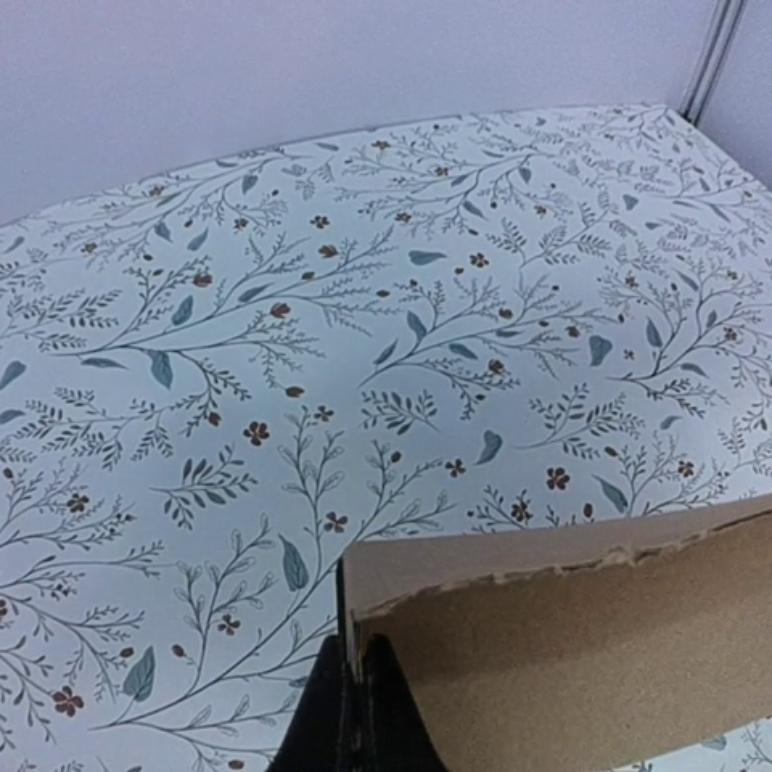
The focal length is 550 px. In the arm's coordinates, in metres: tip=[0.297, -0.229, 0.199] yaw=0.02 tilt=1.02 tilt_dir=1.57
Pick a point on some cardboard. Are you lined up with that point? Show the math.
Cardboard: at (620, 642)
Going straight down, the gripper lands at: (357, 660)
Error right in the image ≈ 0.063 m
Error up in the image ≈ 0.002 m
Image right, in the arm's axes = (cos(yaw), sin(yaw)) = (cos(0.02), sin(0.02)) = (1.000, 0.020)
Image up, in the arm's axes = (-sin(yaw), cos(yaw)) = (-0.020, 1.000)
Move = error right × image right + error up × image up = 0.063 × (1.000, 0.020) + 0.002 × (-0.020, 1.000) = (0.063, 0.003) m
Goal = tip + move = (0.297, -0.229) + (0.063, 0.003) = (0.360, -0.226) m
Length of the move = √(0.063² + 0.003²) = 0.063 m
Lined up (within 0.02 m)? 0.063 ≥ 0.02, so no
